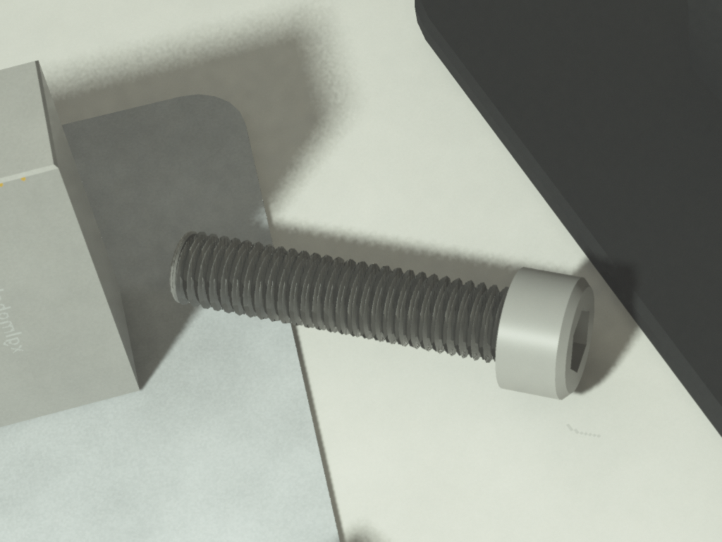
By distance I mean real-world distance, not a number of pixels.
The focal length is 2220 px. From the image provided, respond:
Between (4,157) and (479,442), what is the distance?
0.139 metres

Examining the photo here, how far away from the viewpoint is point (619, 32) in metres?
0.624

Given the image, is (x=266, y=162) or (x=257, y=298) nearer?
(x=257, y=298)

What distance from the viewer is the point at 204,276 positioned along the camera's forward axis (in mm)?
573

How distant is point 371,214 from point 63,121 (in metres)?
0.101

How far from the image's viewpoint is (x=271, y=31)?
65.8 centimetres

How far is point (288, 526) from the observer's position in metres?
0.546

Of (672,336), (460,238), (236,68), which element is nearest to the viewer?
(672,336)

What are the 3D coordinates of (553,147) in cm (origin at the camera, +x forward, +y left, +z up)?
(60.1, -5.2, 3.3)

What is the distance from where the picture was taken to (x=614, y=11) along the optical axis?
2.066 feet

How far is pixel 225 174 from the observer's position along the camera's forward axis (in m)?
0.622

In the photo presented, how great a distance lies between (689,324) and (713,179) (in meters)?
0.048

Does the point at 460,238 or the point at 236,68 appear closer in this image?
the point at 460,238

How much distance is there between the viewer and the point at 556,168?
59.6 cm

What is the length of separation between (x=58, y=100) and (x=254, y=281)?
11.7 cm

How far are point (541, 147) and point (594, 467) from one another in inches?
3.88

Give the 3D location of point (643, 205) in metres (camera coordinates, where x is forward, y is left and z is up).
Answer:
(0.584, -0.074, 0.017)

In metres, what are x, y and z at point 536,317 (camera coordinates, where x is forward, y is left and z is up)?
(0.539, -0.043, -0.011)

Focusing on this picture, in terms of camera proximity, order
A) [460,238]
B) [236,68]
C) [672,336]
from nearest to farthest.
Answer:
[672,336] < [460,238] < [236,68]

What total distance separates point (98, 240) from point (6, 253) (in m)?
0.047

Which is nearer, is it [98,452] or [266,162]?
[98,452]

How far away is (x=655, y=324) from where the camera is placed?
1.838 feet

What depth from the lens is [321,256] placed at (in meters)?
0.601
